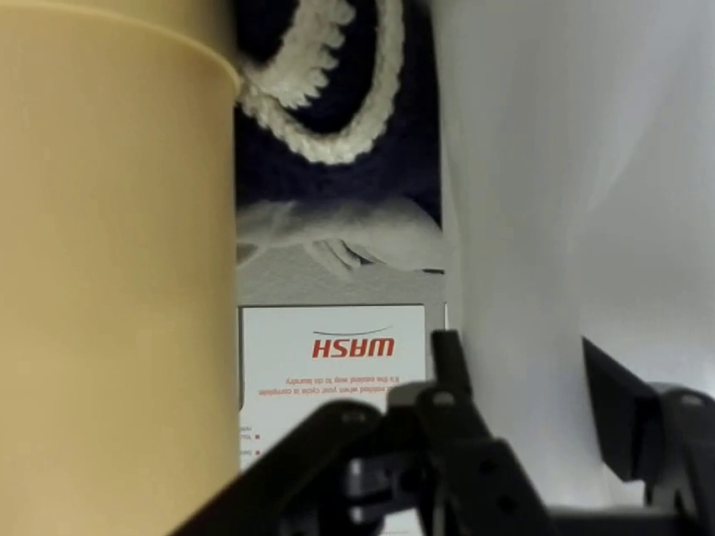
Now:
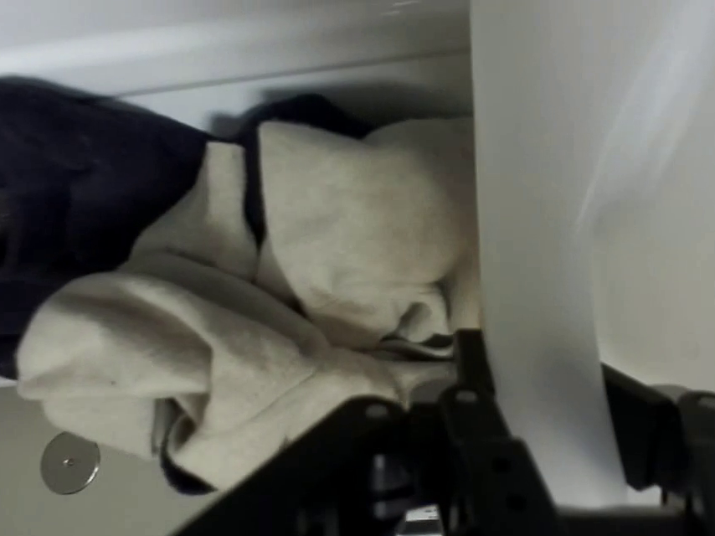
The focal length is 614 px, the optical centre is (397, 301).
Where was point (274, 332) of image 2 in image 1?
out of view
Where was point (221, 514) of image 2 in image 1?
on the gripper
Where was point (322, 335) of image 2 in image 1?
out of view
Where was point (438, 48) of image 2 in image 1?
out of view
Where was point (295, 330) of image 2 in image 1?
out of view
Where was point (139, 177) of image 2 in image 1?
out of view
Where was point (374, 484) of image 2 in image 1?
on the gripper
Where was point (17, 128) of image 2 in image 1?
out of view
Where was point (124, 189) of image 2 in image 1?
out of view
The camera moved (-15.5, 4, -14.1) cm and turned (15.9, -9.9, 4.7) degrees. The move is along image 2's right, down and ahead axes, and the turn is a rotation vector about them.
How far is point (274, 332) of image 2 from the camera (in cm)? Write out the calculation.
Same point in image 1: out of view, so can't triangulate
Depth by eye ≈ 27.9 cm
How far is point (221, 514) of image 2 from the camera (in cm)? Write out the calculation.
Same point in image 1: it moves with the camera, so can't triangulate
Depth by eye ≈ 9.3 cm
